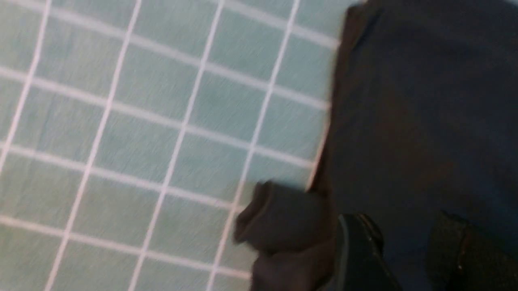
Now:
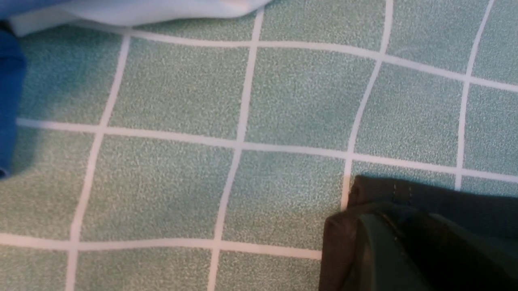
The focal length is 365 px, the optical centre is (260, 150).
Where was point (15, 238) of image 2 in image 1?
out of view
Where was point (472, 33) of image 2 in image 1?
out of view
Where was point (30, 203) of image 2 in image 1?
out of view
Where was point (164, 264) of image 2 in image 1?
out of view
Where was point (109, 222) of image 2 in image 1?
out of view
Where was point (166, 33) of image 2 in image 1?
out of view
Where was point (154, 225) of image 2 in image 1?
out of view
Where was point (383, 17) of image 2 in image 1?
out of view
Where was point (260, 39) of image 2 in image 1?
out of view
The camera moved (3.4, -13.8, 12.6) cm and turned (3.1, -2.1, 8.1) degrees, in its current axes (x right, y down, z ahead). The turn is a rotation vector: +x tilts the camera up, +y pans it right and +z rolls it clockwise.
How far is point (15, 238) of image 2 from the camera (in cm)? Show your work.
In image 1: out of view, so can't triangulate
Estimated depth ≈ 11.9 cm
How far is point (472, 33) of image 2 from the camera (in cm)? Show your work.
In image 1: out of view, so can't triangulate
Estimated depth ≈ 15.2 cm
